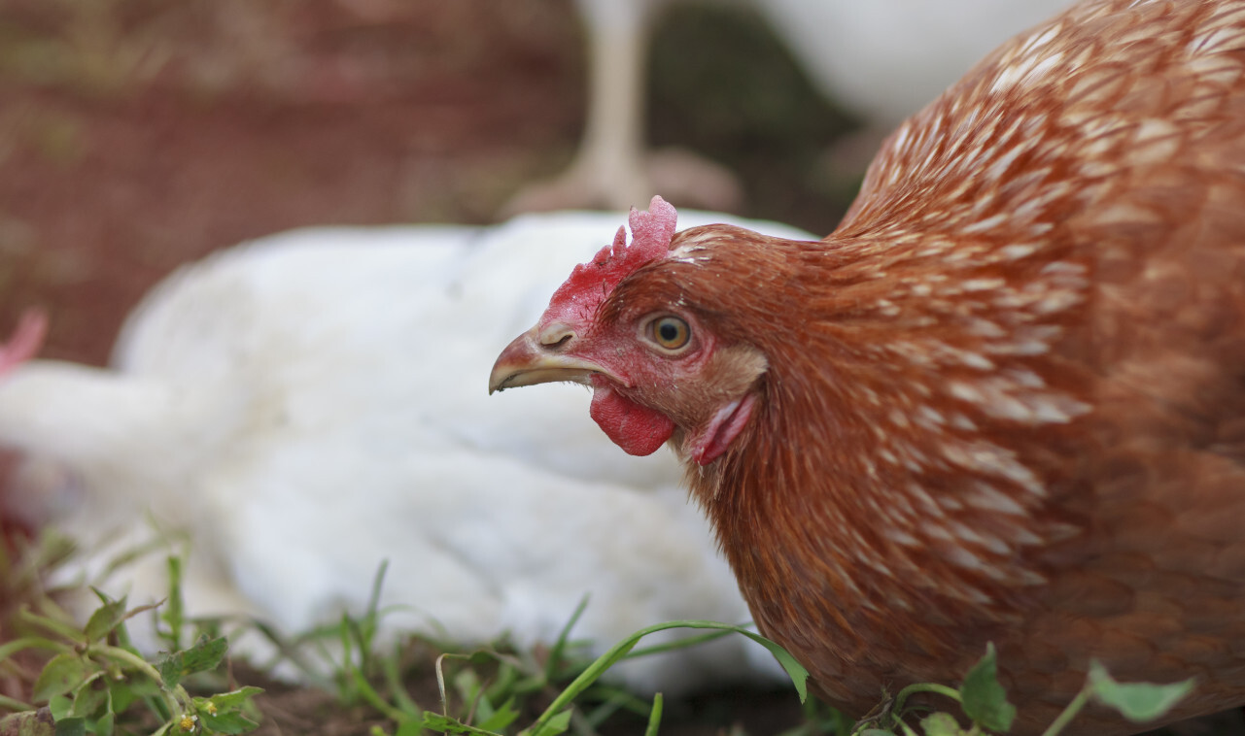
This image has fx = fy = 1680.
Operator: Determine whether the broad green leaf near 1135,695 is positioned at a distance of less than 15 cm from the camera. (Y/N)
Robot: N.
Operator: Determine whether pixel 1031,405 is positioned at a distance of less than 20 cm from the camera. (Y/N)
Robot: N.
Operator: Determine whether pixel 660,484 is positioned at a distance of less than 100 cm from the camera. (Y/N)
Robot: Y.
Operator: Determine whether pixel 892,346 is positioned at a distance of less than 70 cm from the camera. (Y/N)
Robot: Y.
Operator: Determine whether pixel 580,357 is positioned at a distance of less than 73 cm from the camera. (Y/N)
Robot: Y.
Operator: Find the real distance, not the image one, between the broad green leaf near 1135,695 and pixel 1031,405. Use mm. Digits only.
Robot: 73
